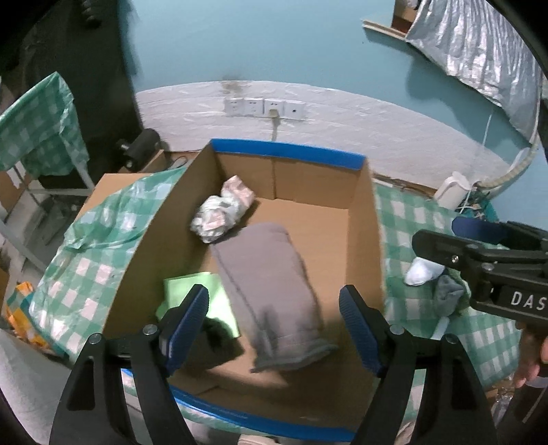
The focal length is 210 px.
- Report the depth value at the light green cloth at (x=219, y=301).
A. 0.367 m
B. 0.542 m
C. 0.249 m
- C
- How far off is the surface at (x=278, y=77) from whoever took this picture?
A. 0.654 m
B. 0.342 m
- A
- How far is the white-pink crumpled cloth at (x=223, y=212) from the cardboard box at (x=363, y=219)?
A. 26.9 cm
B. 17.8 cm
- B
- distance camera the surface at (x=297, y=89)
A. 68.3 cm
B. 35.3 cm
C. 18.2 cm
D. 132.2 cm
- A
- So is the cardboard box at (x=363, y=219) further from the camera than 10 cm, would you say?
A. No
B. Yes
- B
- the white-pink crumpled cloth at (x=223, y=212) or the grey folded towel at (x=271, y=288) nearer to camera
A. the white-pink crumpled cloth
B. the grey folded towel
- B
